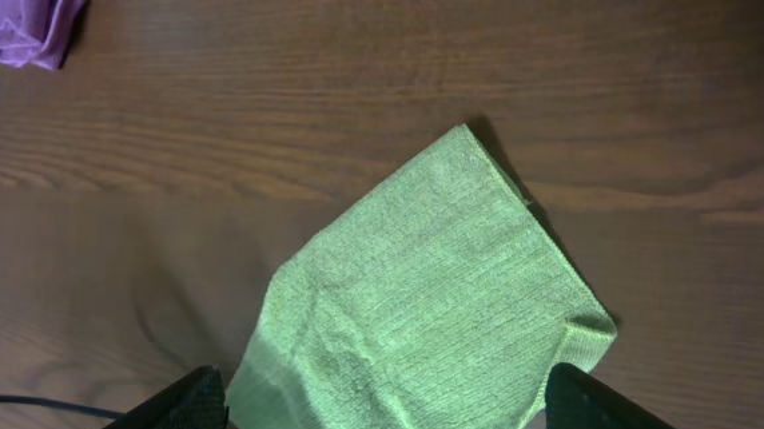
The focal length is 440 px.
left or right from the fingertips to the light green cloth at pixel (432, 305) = right
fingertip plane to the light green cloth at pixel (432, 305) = 19.5 cm
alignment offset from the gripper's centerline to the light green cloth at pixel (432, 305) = 3.7 cm to the right, then 10.4 cm down
